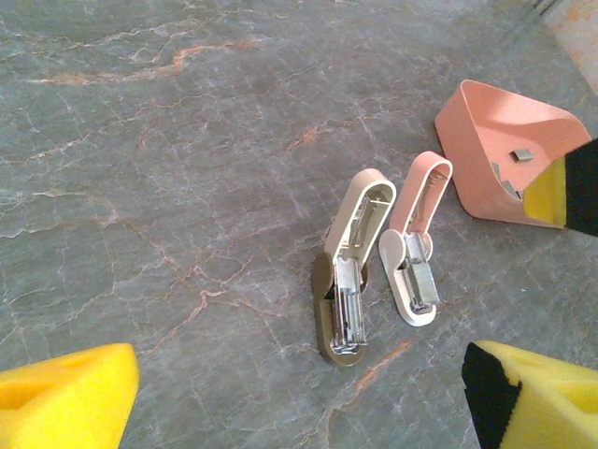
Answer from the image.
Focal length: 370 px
Of the spot at pixel 410,154 and the beige stapler at 351,271, the shallower in depth is the beige stapler at 351,271.
When the spot at pixel 400,266 and the spot at pixel 486,197 are compared by distance to the camera, the closer is the spot at pixel 400,266.
The camera depth at the spot at pixel 197,15 is 0.303 meters.
The Euclidean distance from the beige stapler at 351,271 to the spot at pixel 486,197 measures 0.153 meters.
Along the optical axis, the spot at pixel 423,256 is offset behind the spot at pixel 29,283 by 0.078 meters.
The distance from the spot at pixel 29,283 to the spot at pixel 51,143 is 0.083 meters.
The spot at pixel 423,256 and the spot at pixel 197,15 sit about 0.264 meters from each other.
The distance separating the spot at pixel 400,266 and the spot at pixel 410,154 is roughly 0.124 meters.
